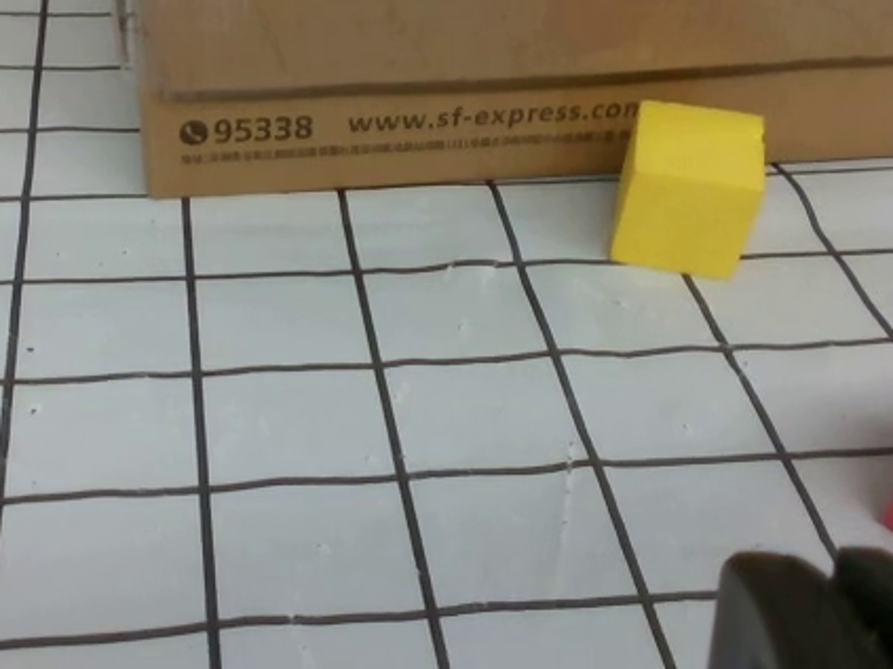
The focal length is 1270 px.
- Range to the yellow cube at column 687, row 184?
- ~35.4 centimeters
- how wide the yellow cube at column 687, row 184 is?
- ~3.8 centimeters
